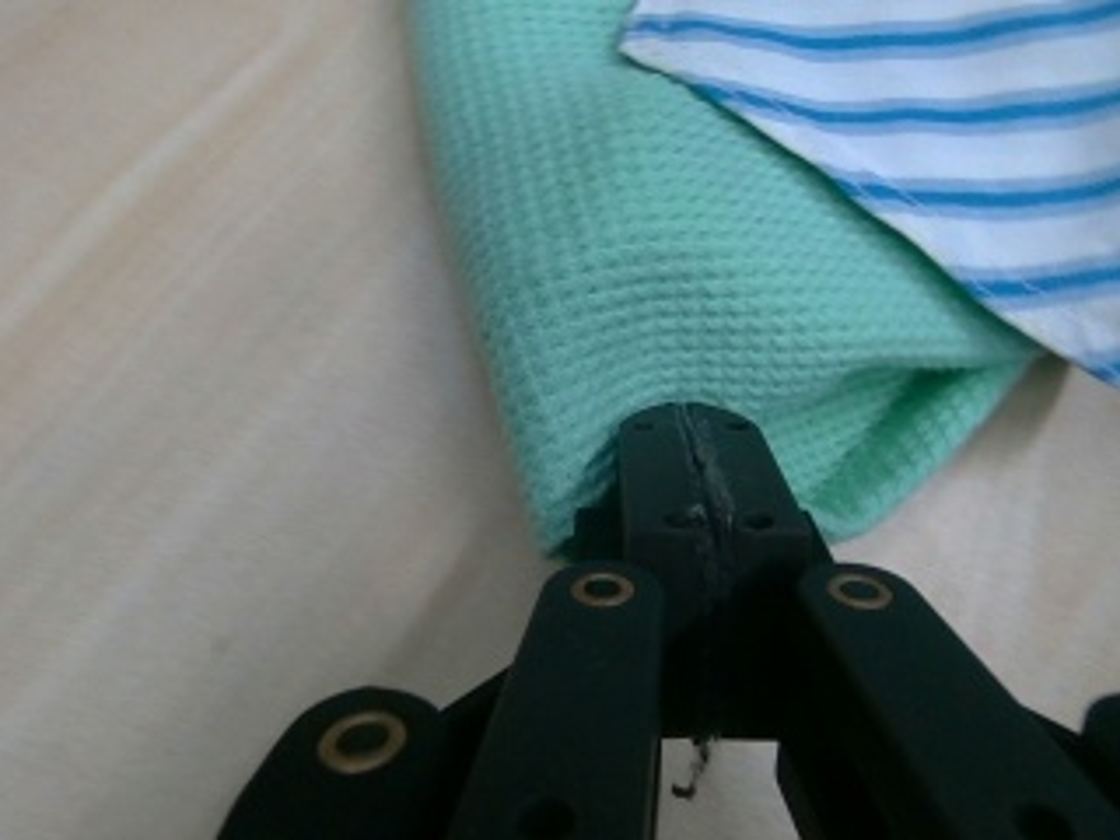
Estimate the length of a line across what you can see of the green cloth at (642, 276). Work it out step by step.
True span ≈ 5.2 cm
Endpoints: (510, 432), (761, 136)
Span in the image = √((761 − 510)² + (432 − 136)²) = 388 px
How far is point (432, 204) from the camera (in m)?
0.126
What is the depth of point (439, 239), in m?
0.124
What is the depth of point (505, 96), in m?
0.104
